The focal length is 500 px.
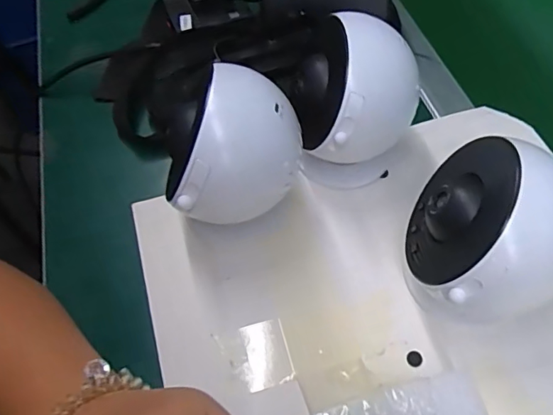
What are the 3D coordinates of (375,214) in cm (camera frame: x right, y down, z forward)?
(8.0, 0.6, 40.0)

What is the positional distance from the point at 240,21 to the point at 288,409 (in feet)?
1.175

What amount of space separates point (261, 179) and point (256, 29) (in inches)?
8.71

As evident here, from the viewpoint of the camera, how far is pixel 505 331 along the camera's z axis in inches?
13.00

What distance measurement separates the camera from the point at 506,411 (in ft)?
1.004

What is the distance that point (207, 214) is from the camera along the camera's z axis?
13.88 inches

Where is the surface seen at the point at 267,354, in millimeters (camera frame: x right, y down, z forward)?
(-6, 99, 340)

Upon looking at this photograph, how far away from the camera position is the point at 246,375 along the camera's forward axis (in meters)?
0.333

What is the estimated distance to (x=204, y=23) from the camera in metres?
0.498

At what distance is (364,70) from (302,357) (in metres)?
0.195

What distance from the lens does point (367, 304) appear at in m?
0.358

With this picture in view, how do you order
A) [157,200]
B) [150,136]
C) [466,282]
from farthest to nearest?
1. [150,136]
2. [157,200]
3. [466,282]

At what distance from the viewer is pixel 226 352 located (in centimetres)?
34.4

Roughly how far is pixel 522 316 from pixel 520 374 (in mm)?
38

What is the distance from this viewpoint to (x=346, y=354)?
1.099 ft

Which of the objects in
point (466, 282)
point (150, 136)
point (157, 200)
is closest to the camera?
point (466, 282)

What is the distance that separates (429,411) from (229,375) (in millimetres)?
130

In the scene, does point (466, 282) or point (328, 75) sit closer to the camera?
point (466, 282)

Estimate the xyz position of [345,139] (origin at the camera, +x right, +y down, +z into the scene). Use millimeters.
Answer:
(47, -47, 344)

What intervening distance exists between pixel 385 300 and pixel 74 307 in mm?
245

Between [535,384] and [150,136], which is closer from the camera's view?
[535,384]

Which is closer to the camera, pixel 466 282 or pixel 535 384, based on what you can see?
pixel 466 282

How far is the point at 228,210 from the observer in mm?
349
